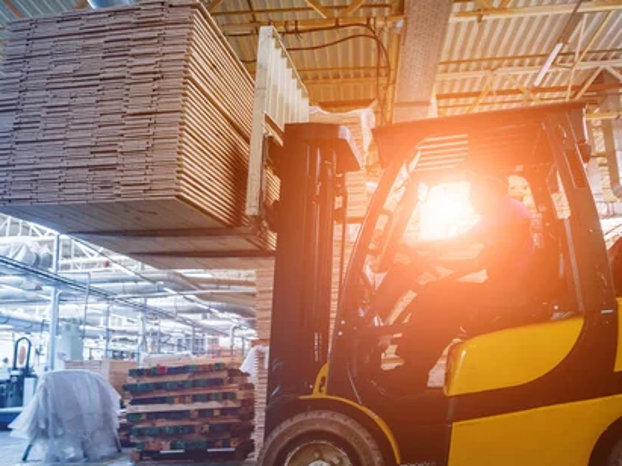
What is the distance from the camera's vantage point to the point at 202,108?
3999mm

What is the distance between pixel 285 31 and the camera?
8.99 m

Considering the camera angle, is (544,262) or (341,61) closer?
(544,262)

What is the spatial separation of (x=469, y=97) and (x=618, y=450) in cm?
1119

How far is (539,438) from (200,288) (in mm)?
16494

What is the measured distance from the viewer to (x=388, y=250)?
3554mm

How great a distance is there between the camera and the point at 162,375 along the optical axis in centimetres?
758

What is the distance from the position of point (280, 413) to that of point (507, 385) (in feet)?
4.53

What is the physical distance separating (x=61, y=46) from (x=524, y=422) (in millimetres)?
3981

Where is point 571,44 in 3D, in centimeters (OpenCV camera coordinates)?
(532, -383, 1156)

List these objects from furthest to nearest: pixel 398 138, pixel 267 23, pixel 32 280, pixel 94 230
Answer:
pixel 32 280 > pixel 267 23 > pixel 94 230 > pixel 398 138

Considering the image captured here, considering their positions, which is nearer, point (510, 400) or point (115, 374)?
point (510, 400)

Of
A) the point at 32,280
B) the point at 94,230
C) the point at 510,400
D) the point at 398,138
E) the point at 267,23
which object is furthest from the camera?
the point at 32,280

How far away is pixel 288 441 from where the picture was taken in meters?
3.20

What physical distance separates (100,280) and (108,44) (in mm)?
15509

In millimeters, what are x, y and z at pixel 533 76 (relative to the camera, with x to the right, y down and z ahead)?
(4954, -3475, 12582)

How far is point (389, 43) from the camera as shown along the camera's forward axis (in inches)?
434

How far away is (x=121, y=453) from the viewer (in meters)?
8.33

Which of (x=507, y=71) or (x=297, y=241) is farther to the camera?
(x=507, y=71)

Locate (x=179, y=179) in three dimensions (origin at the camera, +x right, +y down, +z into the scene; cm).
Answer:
(-84, -34, 361)

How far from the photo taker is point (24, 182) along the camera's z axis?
3864mm

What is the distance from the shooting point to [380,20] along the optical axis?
9.04 meters

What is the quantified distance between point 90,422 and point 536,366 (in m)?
6.81
